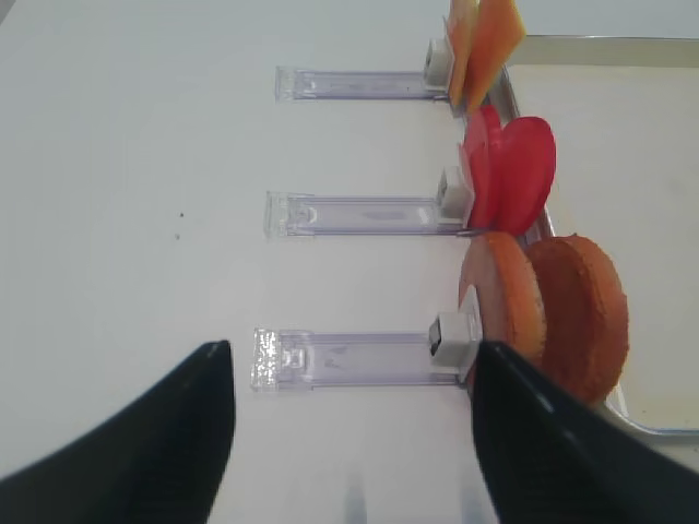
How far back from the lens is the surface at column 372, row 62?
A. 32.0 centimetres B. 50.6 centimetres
B
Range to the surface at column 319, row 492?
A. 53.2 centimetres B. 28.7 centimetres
B
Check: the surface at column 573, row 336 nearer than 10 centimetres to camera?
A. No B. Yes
A
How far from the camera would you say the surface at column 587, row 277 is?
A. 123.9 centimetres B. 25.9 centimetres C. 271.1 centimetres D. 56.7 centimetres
B
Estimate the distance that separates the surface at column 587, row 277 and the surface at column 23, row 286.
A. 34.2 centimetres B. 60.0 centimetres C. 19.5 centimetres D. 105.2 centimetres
A
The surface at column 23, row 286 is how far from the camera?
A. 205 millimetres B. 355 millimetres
B
